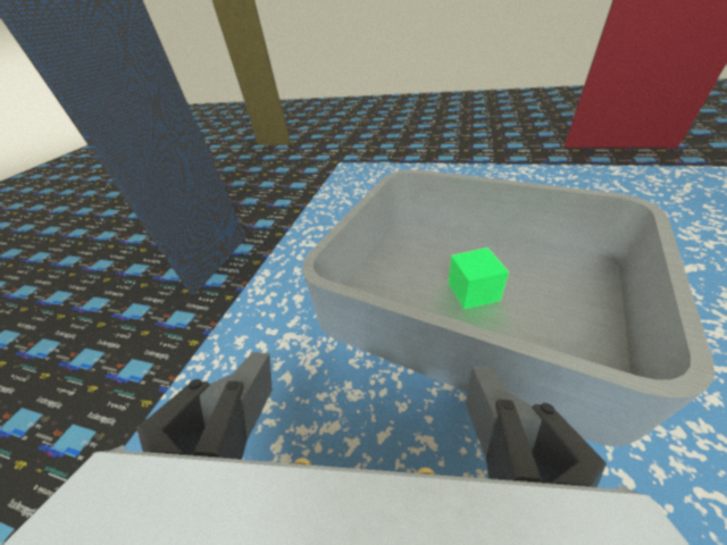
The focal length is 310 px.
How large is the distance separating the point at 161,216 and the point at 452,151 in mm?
2169

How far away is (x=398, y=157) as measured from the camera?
2.570 meters

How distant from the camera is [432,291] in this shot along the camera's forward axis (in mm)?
259

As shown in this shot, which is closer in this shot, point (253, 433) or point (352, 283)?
point (253, 433)

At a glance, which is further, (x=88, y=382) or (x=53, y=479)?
(x=88, y=382)

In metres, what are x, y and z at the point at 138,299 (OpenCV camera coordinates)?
(-1.147, 0.136, 1.552)

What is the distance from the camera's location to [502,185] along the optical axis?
0.278 m

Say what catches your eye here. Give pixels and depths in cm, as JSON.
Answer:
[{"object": "cube", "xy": [477, 277], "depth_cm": 22.3}, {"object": "bin", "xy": [554, 295], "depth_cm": 24.3}]

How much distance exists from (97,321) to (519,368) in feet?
6.193

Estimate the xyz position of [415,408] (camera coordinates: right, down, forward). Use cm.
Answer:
(3.2, 8.5, 19.1)

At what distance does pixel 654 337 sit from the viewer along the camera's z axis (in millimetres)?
174

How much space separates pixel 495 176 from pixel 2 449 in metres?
1.712

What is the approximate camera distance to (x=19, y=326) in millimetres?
1489

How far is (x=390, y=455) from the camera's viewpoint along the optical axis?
0.173 m

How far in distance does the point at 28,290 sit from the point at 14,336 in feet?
1.293

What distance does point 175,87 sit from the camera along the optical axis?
1.307 metres

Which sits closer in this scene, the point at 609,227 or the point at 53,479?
the point at 609,227

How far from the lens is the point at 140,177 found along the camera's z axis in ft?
3.939
